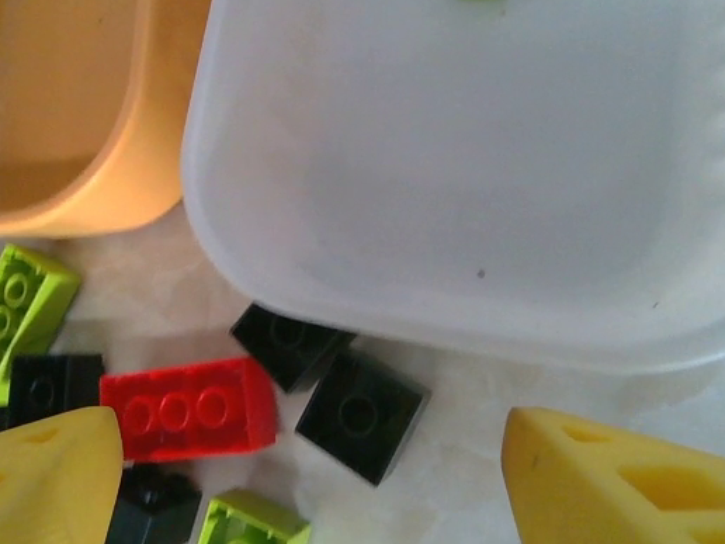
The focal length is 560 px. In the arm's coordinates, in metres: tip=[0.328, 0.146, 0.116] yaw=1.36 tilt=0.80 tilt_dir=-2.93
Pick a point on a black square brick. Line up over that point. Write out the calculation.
Black square brick: pixel (363, 415)
Where the gripper would land: (417, 407)
Offset right in the picture ≈ -0.018 m
Offset up in the picture ≈ -0.003 m
Picture right, in the arm's axes = (cos(yaw), sin(yaw)) = (cos(1.36), sin(1.36)) = (0.209, 0.978)
Picture up, in the arm's axes = (-sin(yaw), cos(yaw)) = (-0.978, 0.209)
Move = offset right × picture right + offset up × picture up = -0.018 × (0.209, 0.978) + (-0.003) × (-0.978, 0.209) = (-0.001, -0.018) m
Goal = tip + move = (0.328, 0.146) + (-0.001, -0.018) = (0.327, 0.128) m
Length of the move = √((-0.001)² + (-0.018)²) = 0.018 m
Lined up to begin with (within 0.02 m)? 0.018 < 0.02, so yes
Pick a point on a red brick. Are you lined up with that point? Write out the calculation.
Red brick: pixel (188, 406)
Where the gripper would land: (417, 407)
Offset right in the picture ≈ -0.083 m
Offset up in the picture ≈ -0.001 m
Picture right, in the arm's axes = (cos(yaw), sin(yaw)) = (cos(1.36), sin(1.36)) = (0.209, 0.978)
Picture up, in the arm's axes = (-sin(yaw), cos(yaw)) = (-0.978, 0.209)
Move = offset right × picture right + offset up × picture up = -0.083 × (0.209, 0.978) + (-0.001) × (-0.978, 0.209) = (-0.016, -0.081) m
Goal = tip + move = (0.328, 0.146) + (-0.016, -0.081) = (0.312, 0.065) m
Length of the move = √((-0.016)² + (-0.081)²) = 0.083 m
Lined up (within 0.02 m)? 0.083 ≥ 0.02, so no
